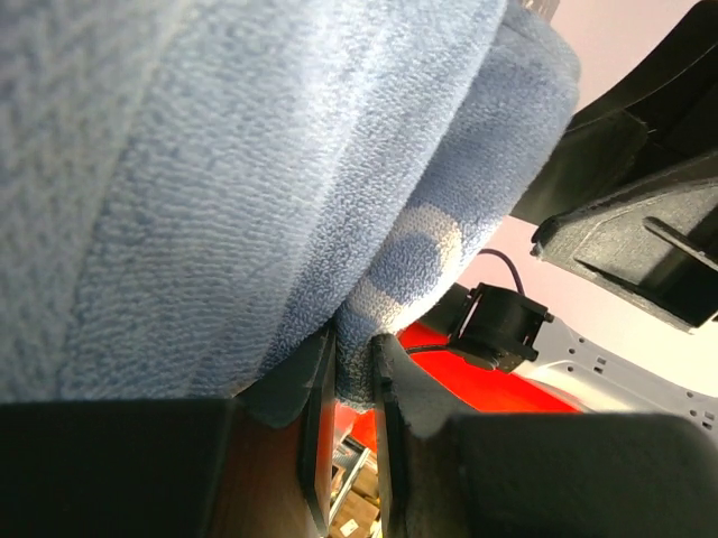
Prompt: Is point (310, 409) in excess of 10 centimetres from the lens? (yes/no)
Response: no

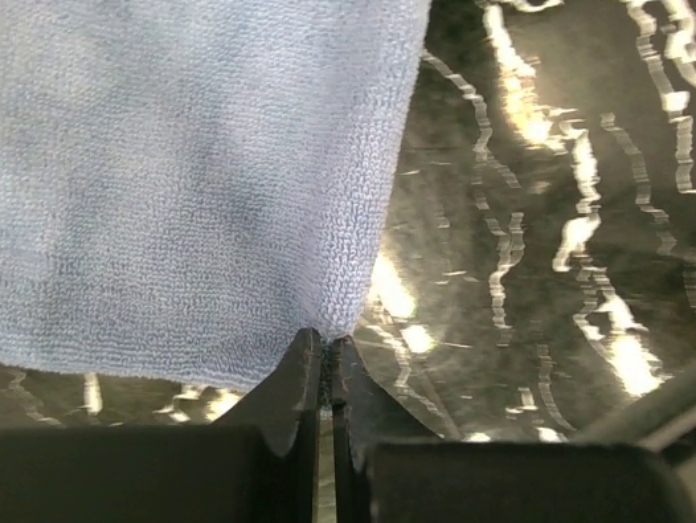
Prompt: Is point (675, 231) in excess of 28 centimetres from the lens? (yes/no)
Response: no

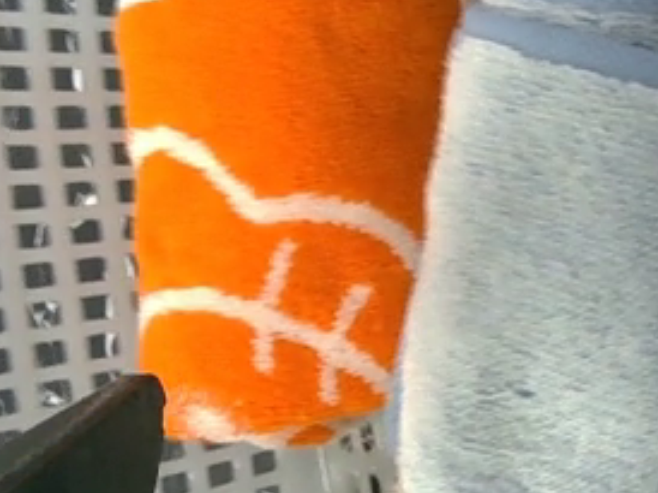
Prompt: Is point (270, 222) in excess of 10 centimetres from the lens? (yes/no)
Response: yes

